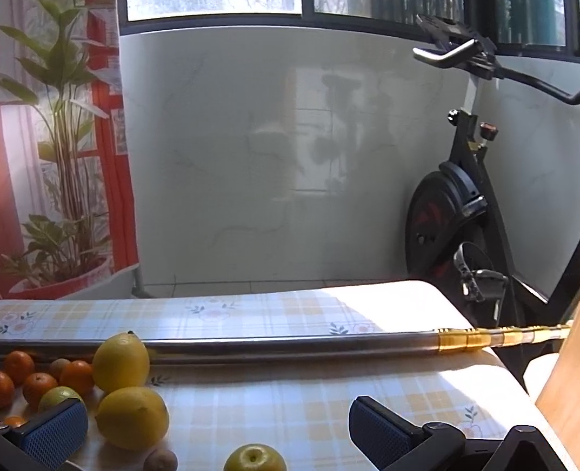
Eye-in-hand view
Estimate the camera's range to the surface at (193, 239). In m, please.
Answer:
roughly 1.48m
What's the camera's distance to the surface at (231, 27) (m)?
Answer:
roughly 1.25m
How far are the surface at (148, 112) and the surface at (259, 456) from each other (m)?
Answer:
roughly 1.28m
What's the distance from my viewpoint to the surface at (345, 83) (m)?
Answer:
roughly 1.37m
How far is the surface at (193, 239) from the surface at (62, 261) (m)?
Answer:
roughly 0.53m
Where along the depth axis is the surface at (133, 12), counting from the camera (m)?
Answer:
roughly 1.29m
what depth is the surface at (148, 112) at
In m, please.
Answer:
roughly 1.30m
